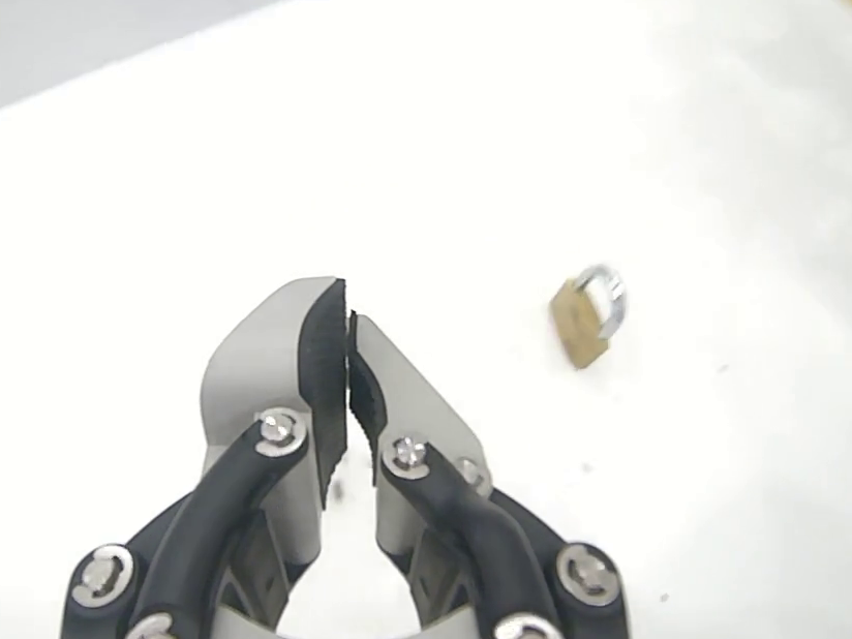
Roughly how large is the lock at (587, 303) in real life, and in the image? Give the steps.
True size ≈ 4.1 cm
Edge pixels: (574, 277), (608, 346)
Apparent size = √((608 - 574)² + (346 - 277)²) = 77 px
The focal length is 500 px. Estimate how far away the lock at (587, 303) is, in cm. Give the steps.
Depth = focal length × true size / apparent size = 500 × 4.1 / 77 = 26.6 cm
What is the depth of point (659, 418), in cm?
27.5
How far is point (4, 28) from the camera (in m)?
1.318
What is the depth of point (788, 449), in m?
0.267
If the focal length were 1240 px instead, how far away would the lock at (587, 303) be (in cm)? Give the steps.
Depth = focal length × true size / apparent size = 1240 × 4.1 / 77 = 66.0 cm
